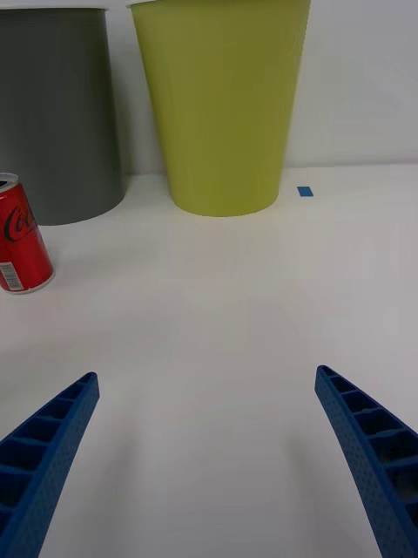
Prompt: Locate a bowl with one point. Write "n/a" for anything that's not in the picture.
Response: n/a

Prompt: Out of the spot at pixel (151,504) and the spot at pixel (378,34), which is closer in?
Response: the spot at pixel (151,504)

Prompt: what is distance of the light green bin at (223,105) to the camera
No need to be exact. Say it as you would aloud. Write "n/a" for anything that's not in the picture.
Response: thirty-six centimetres

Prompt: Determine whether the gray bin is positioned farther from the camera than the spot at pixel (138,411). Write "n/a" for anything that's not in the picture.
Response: yes

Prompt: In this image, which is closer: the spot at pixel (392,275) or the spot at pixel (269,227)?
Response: the spot at pixel (392,275)

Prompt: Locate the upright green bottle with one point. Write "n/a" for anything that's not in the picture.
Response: n/a

